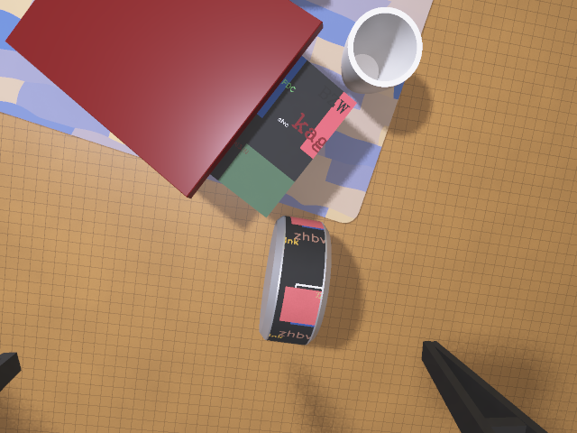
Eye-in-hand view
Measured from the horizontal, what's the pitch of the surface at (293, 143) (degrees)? 0
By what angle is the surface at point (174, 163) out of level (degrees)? 19
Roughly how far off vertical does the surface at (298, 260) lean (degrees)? 58
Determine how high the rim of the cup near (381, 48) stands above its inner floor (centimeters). 5.1
